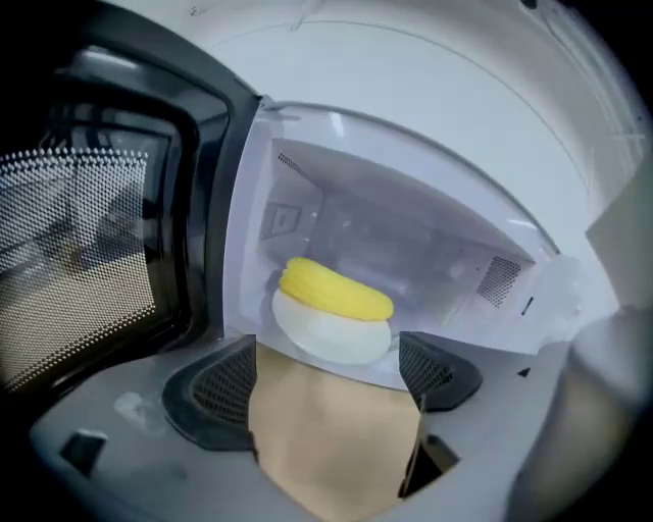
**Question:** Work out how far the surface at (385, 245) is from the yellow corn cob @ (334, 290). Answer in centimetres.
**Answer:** 23.4

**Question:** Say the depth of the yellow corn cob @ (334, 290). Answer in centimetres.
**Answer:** 16.3

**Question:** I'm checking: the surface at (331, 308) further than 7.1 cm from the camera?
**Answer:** Yes

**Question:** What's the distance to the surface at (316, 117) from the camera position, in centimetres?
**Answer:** 7.9

